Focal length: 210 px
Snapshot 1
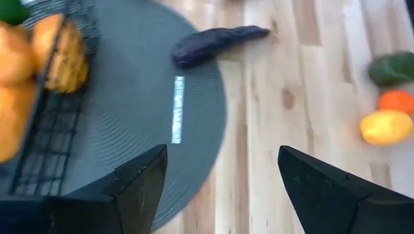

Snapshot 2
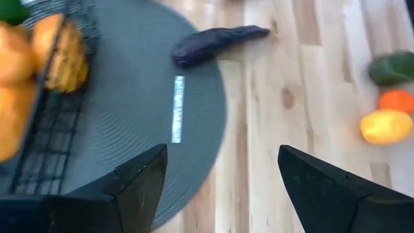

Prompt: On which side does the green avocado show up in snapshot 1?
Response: Right.

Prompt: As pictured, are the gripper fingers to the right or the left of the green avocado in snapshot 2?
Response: Left.

